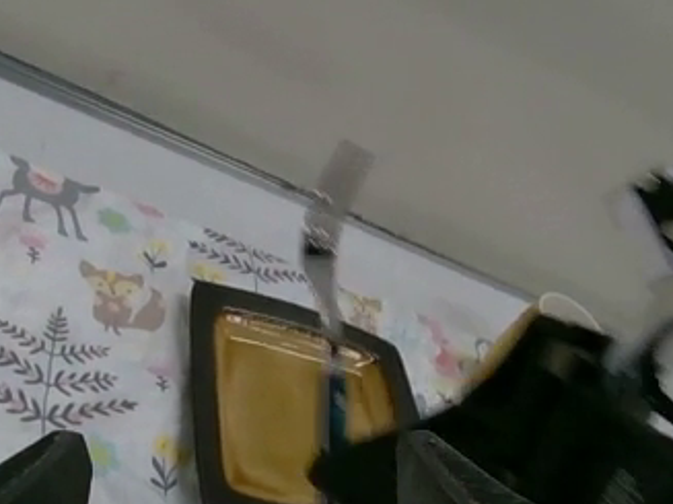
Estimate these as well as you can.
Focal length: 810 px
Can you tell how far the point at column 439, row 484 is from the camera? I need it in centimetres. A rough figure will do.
11 centimetres, roughly.
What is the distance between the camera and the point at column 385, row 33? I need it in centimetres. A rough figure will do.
73 centimetres from the camera.
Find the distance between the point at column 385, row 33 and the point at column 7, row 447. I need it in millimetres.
Best guess: 475 millimetres.
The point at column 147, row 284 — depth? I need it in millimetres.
That's 594 millimetres.
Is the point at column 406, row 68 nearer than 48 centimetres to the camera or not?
Nope
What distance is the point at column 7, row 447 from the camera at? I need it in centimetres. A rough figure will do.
Somewhere near 44 centimetres.
